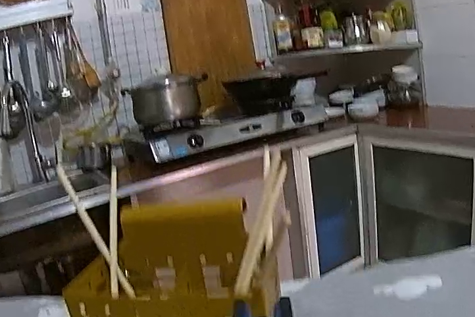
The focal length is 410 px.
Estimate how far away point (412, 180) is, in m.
1.43
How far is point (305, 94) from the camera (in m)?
1.77
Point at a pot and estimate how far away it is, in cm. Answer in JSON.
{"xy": [160, 99], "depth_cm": 131.6}
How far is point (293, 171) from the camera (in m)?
1.44
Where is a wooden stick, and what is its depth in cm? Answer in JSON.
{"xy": [106, 254], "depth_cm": 33.0}
